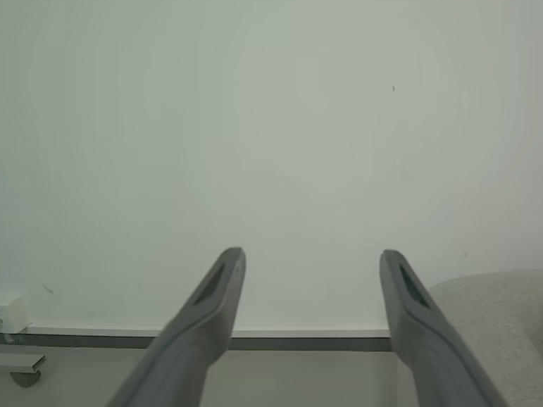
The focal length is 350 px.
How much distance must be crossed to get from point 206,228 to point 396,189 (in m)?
0.416

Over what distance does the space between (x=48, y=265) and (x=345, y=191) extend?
29.94 inches

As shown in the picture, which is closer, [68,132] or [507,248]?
[507,248]

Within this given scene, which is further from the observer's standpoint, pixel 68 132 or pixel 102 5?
pixel 68 132

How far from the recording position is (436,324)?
0.241 ft

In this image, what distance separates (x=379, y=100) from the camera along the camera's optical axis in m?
0.627

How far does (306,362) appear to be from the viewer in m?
0.785

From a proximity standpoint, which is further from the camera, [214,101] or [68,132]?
[68,132]

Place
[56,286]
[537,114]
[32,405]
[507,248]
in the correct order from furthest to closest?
[56,286] > [32,405] > [507,248] > [537,114]

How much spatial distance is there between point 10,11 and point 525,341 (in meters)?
1.009

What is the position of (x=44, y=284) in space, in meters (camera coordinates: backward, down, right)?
(-0.942, 0.212, -0.582)

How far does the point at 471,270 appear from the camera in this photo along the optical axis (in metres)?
0.673

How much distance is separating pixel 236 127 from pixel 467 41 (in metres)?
0.438

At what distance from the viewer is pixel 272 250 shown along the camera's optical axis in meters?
0.766

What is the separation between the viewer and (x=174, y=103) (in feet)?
2.365

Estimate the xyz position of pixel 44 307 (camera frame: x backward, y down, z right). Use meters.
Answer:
(-0.968, 0.279, -0.604)

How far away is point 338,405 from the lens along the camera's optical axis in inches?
25.84

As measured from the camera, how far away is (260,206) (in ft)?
2.433

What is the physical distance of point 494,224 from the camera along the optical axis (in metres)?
0.635

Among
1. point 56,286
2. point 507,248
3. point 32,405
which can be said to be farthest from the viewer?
point 56,286

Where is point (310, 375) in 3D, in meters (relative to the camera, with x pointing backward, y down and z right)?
(-0.747, 0.391, 0.086)

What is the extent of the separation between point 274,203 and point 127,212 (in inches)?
13.24

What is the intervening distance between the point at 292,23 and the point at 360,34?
120mm
